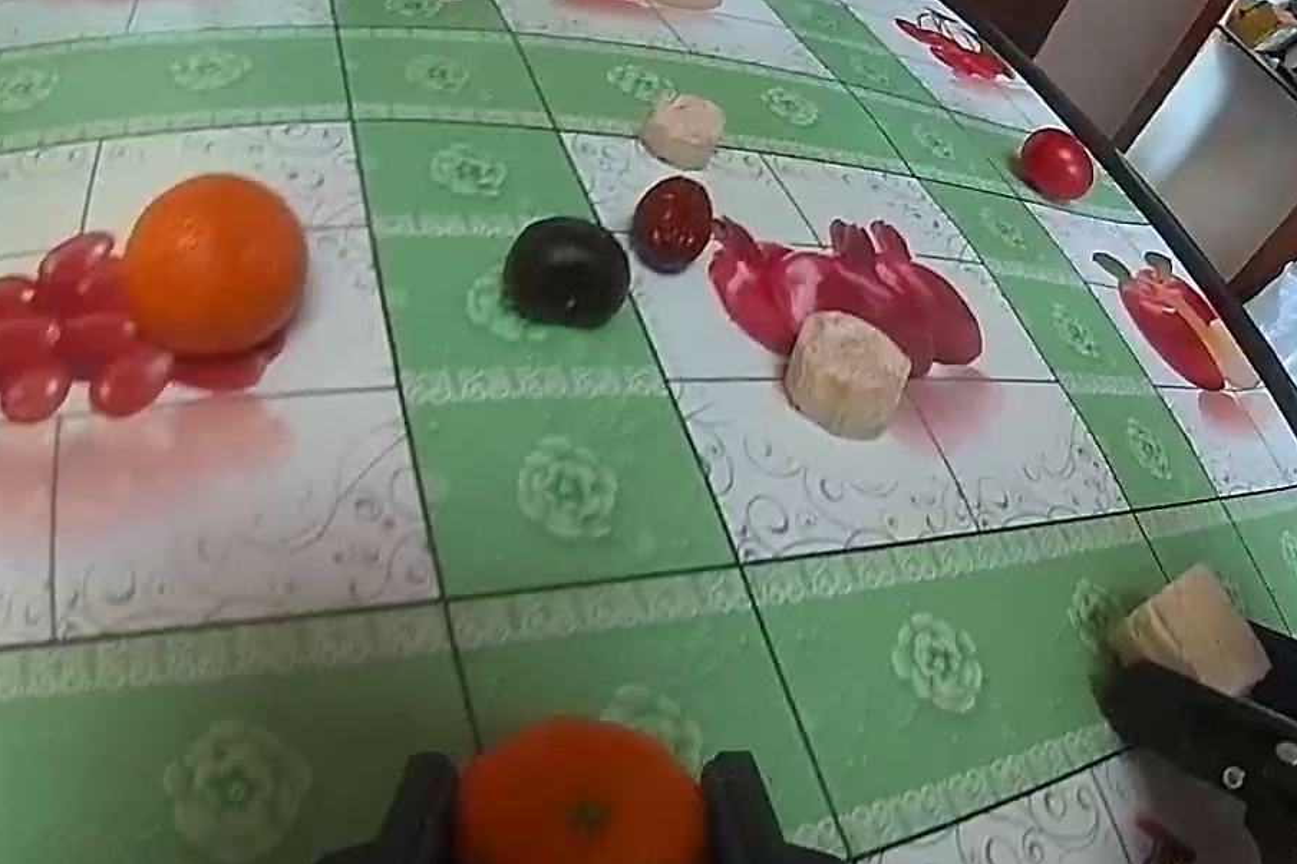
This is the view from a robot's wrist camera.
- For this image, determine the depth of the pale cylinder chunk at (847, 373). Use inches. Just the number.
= 7
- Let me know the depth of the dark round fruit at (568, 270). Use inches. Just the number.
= 7
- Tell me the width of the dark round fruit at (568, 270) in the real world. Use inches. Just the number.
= 1
